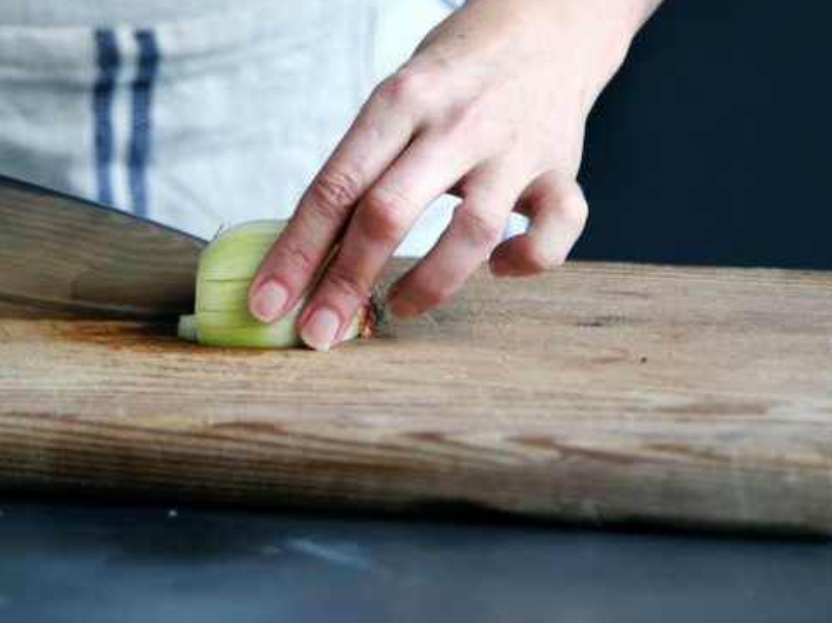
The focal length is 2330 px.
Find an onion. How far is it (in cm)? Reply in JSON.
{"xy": [235, 294], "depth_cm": 86.6}
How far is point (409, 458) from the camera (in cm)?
74.4
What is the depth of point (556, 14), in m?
0.93
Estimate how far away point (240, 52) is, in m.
1.06
